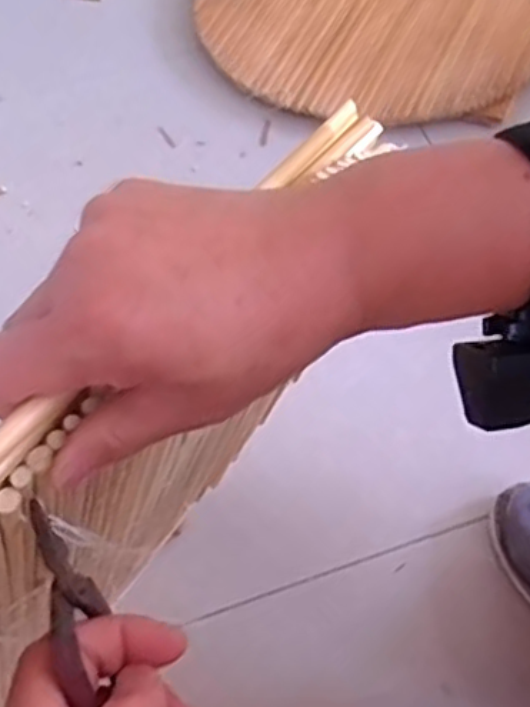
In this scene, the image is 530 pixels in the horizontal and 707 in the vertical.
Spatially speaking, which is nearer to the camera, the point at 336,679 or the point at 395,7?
the point at 336,679

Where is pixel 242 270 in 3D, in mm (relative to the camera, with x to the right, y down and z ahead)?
(-7, -25, 242)

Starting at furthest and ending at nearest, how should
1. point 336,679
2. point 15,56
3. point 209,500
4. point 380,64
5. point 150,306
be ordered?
1. point 15,56
2. point 380,64
3. point 209,500
4. point 336,679
5. point 150,306

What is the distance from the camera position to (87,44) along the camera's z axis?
3.997 feet

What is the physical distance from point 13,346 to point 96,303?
0.032 meters

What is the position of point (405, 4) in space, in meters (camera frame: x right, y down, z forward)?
(0.205, -0.512, 1.173)

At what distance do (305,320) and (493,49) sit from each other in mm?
1009

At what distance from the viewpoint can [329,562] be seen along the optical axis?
88.4 cm

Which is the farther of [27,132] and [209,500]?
[27,132]

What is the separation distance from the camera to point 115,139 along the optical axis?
1110 mm

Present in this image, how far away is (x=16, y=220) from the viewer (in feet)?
3.539

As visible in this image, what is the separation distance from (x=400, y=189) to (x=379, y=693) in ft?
2.037

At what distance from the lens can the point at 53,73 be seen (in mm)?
1196

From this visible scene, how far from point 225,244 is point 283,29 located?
101.3 cm

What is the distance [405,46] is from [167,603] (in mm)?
810

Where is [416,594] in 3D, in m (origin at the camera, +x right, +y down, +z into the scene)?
(0.145, 0.230, 0.781)

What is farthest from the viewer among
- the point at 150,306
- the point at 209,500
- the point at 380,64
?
the point at 380,64

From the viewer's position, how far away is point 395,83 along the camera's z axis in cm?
110.8

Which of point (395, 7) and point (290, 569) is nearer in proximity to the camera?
point (290, 569)

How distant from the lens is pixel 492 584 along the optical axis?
770 mm

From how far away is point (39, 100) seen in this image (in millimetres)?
1171

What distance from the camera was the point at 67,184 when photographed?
3.570ft

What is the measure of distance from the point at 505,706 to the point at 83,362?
0.642 metres
